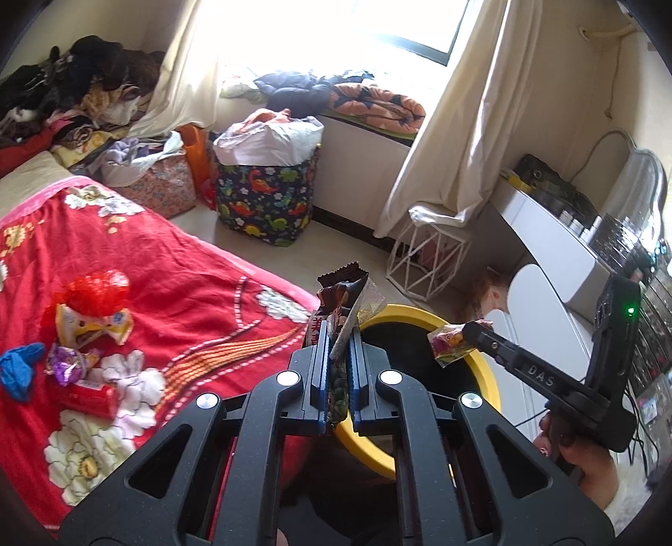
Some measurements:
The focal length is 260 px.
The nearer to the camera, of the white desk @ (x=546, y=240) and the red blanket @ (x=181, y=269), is the red blanket.
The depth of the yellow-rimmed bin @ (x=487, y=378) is 32.3 cm.
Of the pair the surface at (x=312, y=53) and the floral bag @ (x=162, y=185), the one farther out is the surface at (x=312, y=53).
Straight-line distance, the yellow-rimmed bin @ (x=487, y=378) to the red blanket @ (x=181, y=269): 48.8 cm.
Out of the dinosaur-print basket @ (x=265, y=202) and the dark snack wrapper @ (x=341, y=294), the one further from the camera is the dinosaur-print basket.
